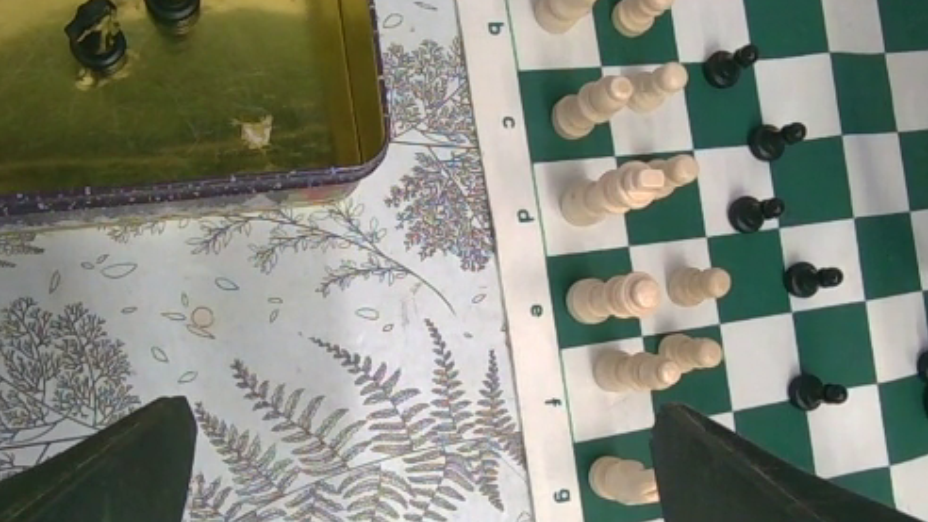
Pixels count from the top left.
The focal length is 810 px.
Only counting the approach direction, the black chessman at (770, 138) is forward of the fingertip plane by 19.7 cm.
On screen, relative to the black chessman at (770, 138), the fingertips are lower.
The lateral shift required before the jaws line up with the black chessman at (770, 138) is 14.3 cm right.
